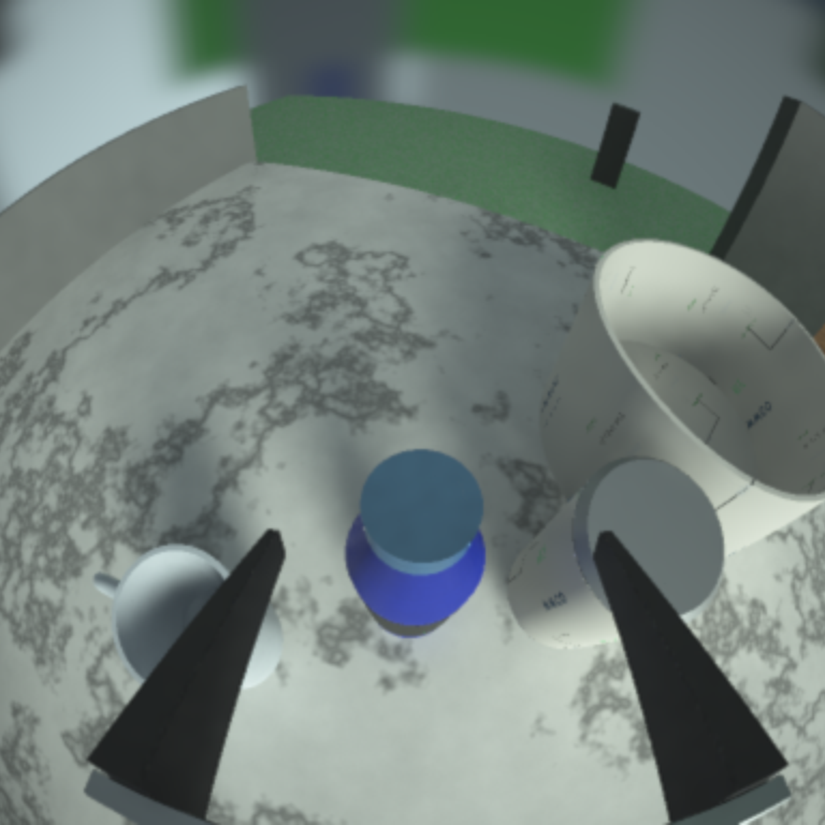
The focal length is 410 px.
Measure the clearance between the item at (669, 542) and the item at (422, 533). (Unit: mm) Approx. 33 millimetres
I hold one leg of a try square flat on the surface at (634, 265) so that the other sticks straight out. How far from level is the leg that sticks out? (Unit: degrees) Approx. 0 degrees
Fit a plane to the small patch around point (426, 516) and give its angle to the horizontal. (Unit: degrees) Approx. 0 degrees
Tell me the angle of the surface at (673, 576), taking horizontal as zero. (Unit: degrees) Approx. 0 degrees
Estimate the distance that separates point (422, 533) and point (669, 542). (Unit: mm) Approx. 104 millimetres
